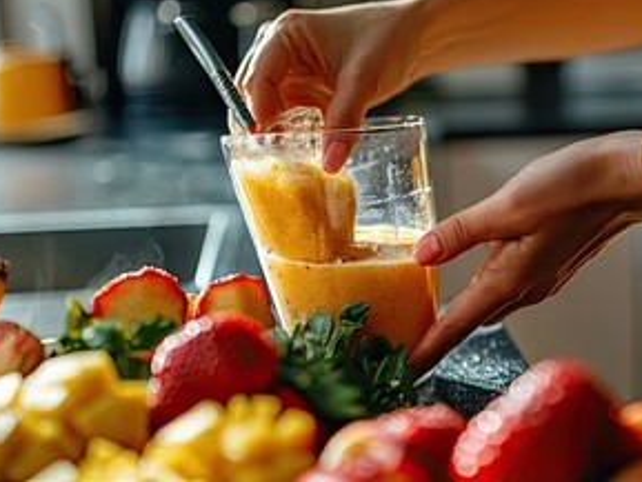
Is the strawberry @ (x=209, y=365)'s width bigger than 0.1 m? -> Nope.
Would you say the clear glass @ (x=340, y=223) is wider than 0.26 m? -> Nope.
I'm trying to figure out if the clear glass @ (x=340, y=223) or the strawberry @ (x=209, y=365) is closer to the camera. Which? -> The strawberry.
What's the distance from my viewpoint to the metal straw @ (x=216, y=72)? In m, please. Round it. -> About 1.4 m.
